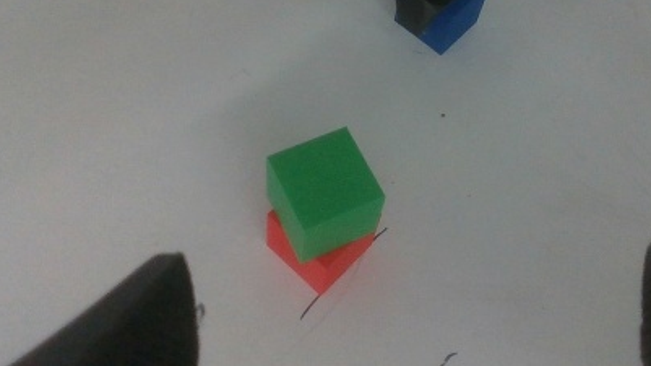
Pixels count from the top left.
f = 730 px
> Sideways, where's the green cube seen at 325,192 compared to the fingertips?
Left by 1.8 inches
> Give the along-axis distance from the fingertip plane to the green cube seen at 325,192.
10.4 inches
